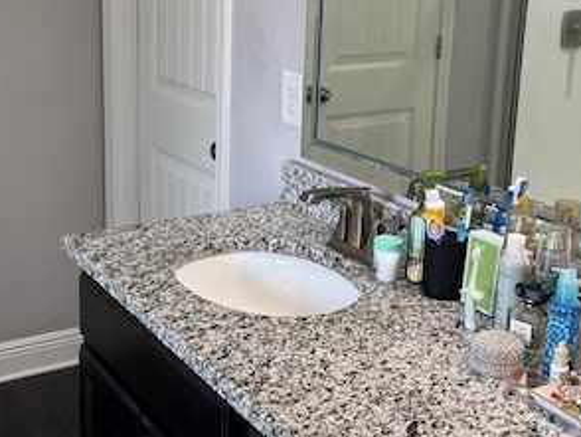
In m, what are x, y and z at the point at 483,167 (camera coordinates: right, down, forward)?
(0.36, -0.10, 1.69)

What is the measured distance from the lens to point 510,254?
1449 mm

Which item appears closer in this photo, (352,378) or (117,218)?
(352,378)

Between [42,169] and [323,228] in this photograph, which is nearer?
[323,228]

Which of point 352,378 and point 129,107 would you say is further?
point 129,107

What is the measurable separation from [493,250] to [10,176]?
1.91 m

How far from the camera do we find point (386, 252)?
1.69 meters

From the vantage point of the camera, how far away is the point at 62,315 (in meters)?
3.19

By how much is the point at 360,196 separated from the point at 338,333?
17.4 inches

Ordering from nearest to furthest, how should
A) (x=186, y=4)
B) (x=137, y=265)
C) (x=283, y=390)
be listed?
(x=283, y=390) → (x=137, y=265) → (x=186, y=4)

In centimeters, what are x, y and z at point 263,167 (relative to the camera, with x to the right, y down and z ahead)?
(-7, -13, 230)

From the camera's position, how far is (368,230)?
1.83m

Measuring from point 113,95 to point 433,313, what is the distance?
1744mm

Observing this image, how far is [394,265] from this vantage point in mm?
1692

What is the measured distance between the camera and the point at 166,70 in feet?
9.23

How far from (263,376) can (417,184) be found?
65 centimetres

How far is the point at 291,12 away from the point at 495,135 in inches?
25.8

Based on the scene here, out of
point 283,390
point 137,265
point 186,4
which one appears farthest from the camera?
point 186,4

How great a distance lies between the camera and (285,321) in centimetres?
150

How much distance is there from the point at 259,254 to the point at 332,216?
25 cm

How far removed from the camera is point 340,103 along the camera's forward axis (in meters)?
2.01

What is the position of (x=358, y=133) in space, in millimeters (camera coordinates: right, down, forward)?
(152, -191, 1993)

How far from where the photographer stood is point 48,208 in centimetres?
304
